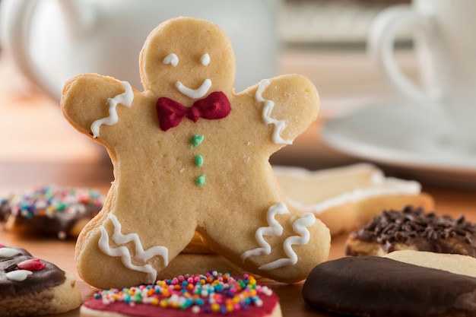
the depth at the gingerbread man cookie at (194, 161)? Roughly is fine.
I'd say 39cm.
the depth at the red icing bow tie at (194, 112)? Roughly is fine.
I'd say 39cm.
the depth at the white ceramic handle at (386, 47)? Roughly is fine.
I'd say 59cm.
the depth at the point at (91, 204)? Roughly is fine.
I'd say 47cm.
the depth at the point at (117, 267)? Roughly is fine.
I'd say 38cm.
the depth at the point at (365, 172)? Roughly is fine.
I'd say 53cm.
